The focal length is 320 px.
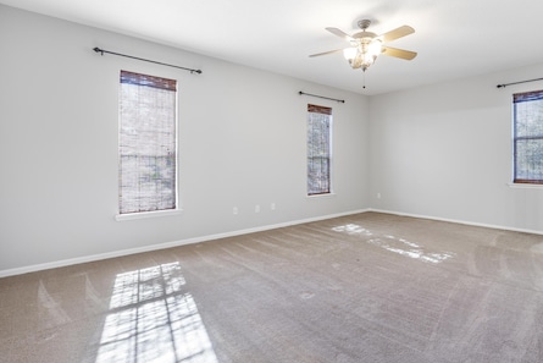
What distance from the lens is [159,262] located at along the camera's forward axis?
4106 millimetres

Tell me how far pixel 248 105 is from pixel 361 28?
8.00ft

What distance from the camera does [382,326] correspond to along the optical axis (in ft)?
7.75

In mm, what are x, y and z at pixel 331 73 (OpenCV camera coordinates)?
(1133, -1994, 5617)

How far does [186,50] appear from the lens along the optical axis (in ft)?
15.6

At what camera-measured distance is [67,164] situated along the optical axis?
404 centimetres

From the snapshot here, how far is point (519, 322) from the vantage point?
2.28 m

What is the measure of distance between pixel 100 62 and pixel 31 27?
0.70 meters

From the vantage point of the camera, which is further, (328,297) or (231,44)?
(231,44)

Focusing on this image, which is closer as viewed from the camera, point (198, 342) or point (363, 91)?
point (198, 342)

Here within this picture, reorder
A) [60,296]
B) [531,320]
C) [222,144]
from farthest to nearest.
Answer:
[222,144]
[60,296]
[531,320]

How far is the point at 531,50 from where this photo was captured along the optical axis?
4.02 metres

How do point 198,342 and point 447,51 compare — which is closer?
point 198,342

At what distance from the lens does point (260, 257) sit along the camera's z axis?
418 centimetres

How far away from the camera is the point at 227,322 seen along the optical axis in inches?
102

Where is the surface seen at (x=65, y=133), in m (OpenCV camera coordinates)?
(-2.36, -0.58, 4.00)

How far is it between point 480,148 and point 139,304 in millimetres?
5797

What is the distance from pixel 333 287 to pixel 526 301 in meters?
1.71

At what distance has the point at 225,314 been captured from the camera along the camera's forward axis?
2.70 metres

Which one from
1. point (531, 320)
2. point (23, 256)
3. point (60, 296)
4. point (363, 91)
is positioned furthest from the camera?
point (363, 91)

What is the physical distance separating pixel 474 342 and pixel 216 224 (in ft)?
12.7

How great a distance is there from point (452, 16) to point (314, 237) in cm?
357

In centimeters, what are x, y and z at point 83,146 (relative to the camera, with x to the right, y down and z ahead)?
(-221, -45, 411)
